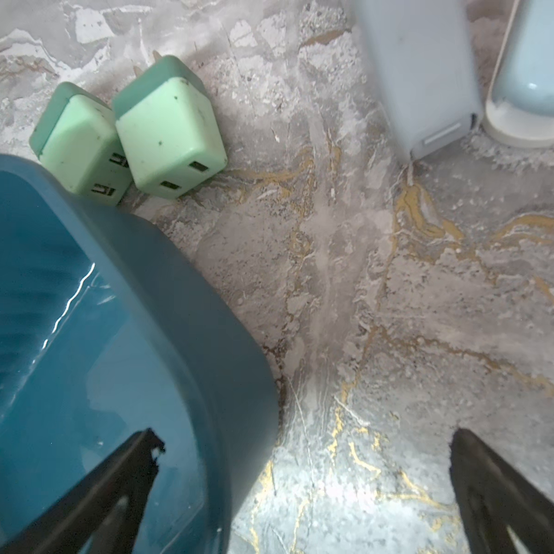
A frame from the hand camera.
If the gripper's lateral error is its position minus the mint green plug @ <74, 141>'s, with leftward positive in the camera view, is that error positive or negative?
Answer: Negative
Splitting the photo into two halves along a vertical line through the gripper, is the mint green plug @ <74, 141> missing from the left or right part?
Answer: Right
